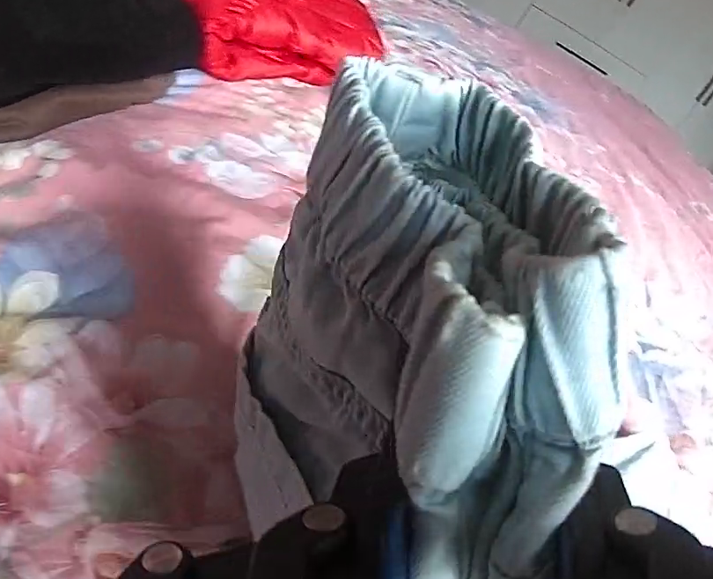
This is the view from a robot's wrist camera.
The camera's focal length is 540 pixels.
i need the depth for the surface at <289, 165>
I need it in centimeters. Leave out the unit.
45.7
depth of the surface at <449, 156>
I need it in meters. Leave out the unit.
0.119
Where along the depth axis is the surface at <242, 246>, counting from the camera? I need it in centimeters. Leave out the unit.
36.6
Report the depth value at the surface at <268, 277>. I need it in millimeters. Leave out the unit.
355
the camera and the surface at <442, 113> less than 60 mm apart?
No
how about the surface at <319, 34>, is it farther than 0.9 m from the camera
No
